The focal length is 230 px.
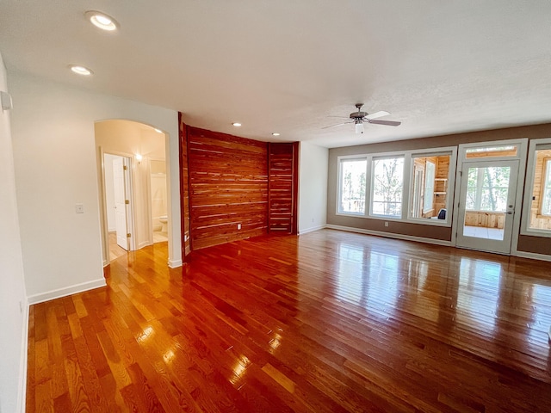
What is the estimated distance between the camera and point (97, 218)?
3.00m

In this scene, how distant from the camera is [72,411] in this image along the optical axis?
4.58ft

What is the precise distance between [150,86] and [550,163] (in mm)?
6883

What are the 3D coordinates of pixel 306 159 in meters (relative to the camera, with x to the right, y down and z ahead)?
(0.87, -1.33, 6.46)

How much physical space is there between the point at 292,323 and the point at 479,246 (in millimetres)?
5035

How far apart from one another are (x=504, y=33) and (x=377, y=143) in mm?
4712

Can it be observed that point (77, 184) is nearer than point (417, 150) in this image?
Yes

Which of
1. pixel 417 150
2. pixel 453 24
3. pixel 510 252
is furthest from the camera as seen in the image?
pixel 417 150

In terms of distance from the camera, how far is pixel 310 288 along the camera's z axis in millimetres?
3064

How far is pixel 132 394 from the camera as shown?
1.51 m

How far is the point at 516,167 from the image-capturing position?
448 centimetres

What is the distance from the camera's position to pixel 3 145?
73.2 inches

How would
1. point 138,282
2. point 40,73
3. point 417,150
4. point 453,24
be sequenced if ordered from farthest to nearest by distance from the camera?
point 417,150 > point 138,282 > point 40,73 > point 453,24

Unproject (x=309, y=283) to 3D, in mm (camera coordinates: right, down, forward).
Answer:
(483, 1093, 3225)

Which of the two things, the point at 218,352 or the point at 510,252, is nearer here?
the point at 218,352

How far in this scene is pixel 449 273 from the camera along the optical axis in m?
3.65

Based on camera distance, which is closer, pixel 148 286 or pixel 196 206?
pixel 148 286

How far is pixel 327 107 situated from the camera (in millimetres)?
3428

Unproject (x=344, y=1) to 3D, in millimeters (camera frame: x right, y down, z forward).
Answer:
(441, -1306, 1445)

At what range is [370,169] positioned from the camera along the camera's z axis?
6.47m

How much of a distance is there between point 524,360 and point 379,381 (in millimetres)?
1297

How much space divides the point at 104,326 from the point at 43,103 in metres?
2.53

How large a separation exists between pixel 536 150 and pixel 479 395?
16.8ft
